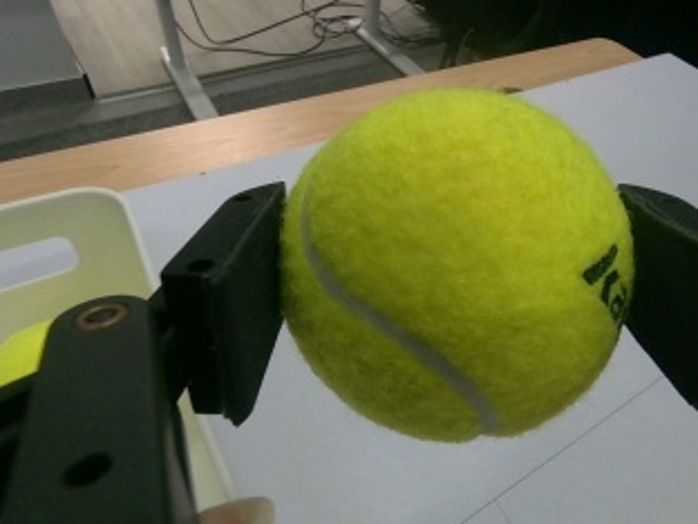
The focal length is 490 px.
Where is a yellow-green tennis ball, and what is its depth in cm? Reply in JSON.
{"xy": [455, 263], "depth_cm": 6.0}
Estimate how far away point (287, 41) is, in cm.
201.6
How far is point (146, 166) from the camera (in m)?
0.404
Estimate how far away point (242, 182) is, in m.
0.369
